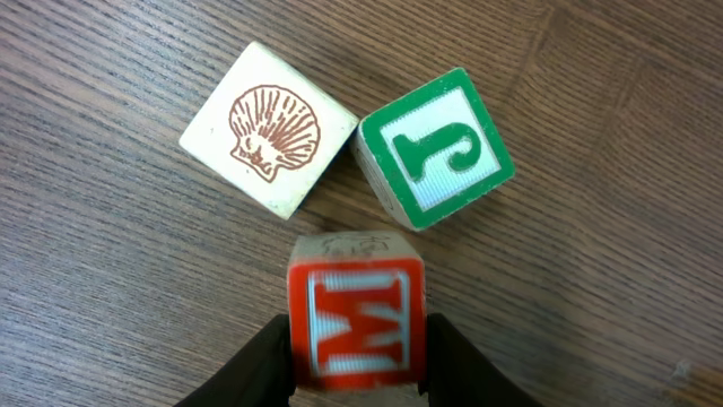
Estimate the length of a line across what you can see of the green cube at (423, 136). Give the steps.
Physical size ≈ 3.0 cm
Edges: (401, 97), (462, 207)
Apparent size = √((462 - 401)² + (207 - 97)²) = 126 px
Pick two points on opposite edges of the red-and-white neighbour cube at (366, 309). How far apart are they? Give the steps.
Physical size ≈ 2.9 cm
Edges: (290, 313), (423, 307)
Apparent size = √((423 - 290)² + (313 - 307)²) = 133 px
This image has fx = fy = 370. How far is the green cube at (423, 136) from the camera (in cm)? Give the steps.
Distance from the camera = focal length · physical size / apparent size = 370 · 3.0 / 126 = 8.8 cm
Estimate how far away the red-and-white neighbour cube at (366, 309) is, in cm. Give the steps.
Distance from the camera = focal length · physical size / apparent size = 370 · 2.9 / 133 = 8.1 cm
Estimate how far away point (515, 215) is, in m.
0.122
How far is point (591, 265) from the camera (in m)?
0.127
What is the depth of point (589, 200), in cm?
12.5
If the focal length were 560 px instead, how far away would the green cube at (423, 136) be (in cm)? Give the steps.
Distance from the camera = focal length · physical size / apparent size = 560 · 3.0 / 126 = 13.3 cm
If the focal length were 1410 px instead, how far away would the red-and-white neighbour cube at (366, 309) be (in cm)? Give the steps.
Distance from the camera = focal length · physical size / apparent size = 1410 · 2.9 / 133 = 30.7 cm
